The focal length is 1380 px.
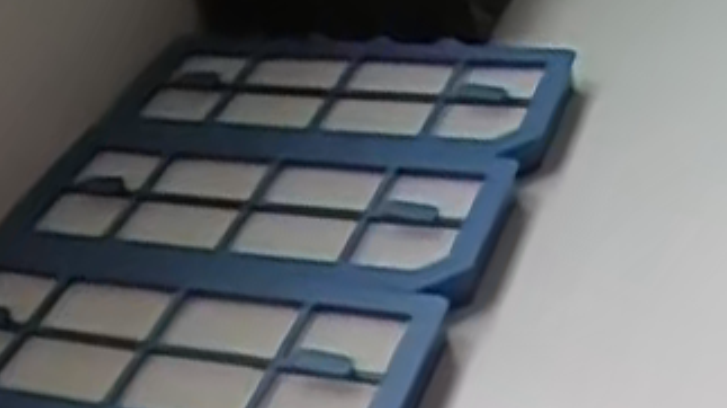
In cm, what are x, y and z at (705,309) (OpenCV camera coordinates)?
(26.7, 8.2, 109.4)

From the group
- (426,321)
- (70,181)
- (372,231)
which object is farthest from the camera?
(70,181)

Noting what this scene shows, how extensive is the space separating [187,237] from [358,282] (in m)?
0.092

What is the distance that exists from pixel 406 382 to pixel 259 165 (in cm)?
15.5

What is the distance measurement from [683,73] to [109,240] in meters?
0.504

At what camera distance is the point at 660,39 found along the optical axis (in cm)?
89.8

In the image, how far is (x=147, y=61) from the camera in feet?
2.339

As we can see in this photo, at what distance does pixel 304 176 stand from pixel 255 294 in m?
0.075

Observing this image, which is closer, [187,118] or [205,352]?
[205,352]

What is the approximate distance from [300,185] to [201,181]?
0.049 meters

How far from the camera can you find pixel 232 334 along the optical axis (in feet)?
1.675

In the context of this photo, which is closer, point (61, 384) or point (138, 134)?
point (61, 384)

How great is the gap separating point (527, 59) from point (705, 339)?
553mm

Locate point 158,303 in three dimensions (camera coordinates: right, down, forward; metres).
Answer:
(-0.079, 0.038, 0.533)

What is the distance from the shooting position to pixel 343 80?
64.5cm

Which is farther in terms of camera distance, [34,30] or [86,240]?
[34,30]

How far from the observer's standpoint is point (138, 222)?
1.917 feet

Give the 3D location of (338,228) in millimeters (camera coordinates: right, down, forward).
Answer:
(-10, 10, 560)

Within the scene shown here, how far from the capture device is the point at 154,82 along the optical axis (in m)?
0.681

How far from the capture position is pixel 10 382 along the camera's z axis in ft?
1.682

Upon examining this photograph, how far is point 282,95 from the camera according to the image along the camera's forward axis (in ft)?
2.146

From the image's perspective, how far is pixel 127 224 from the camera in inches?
22.88

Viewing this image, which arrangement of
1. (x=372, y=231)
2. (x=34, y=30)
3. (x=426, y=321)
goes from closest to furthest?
(x=426, y=321)
(x=372, y=231)
(x=34, y=30)
